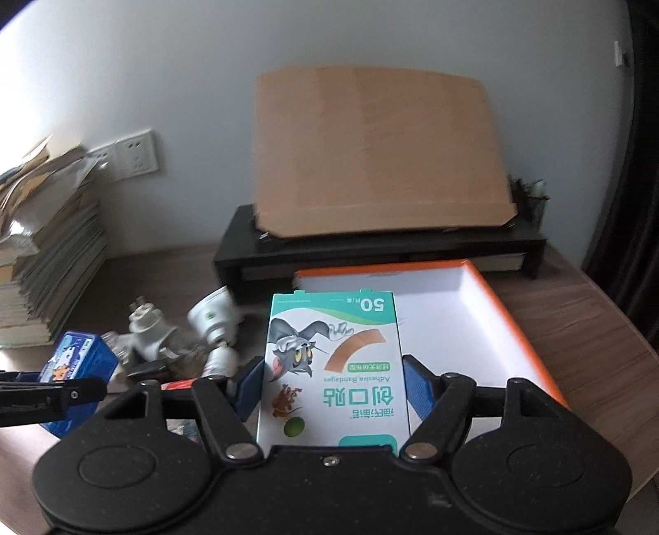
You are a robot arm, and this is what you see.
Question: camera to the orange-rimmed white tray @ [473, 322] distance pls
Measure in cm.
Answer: 36.0 centimeters.

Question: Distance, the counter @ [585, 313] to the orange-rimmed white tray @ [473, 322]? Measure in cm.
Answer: 21.4 centimeters.

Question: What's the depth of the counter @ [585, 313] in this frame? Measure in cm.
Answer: 35.7 centimeters.

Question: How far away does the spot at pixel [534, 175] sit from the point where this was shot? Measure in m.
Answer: 0.551 meters.

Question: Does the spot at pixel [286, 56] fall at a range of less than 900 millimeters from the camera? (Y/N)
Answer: Y.

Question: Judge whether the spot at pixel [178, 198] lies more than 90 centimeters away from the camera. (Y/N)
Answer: N.

